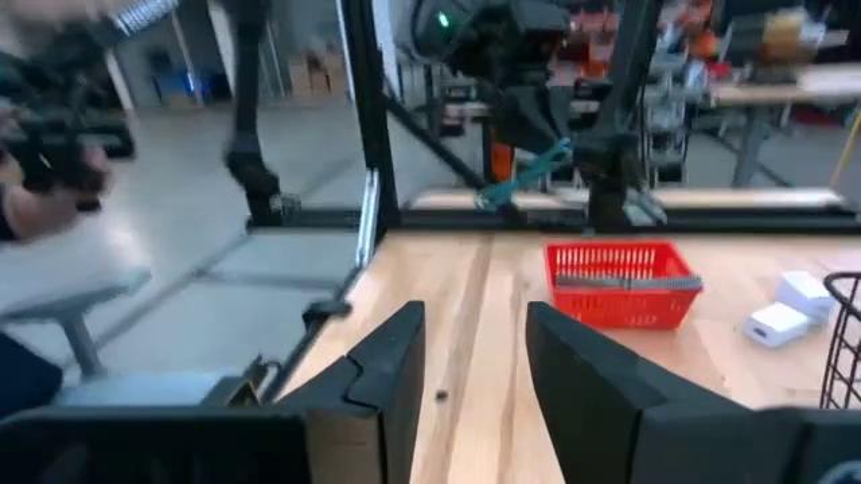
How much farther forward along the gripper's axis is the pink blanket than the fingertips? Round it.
No pink blanket in this image
